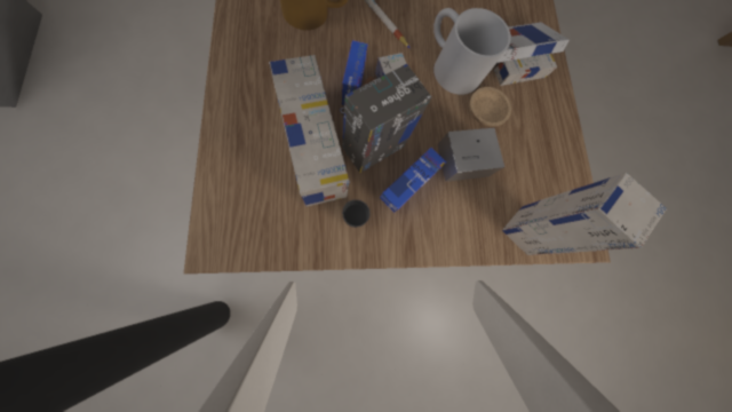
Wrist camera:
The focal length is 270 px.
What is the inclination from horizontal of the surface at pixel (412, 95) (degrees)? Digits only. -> 0
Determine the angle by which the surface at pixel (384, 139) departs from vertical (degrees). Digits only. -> 0
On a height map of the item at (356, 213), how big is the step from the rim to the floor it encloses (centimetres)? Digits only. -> 1.7
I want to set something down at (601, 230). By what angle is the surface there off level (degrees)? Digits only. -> 90
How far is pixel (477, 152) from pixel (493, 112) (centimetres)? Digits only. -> 11.5
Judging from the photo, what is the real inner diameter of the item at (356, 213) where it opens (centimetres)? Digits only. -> 3.5
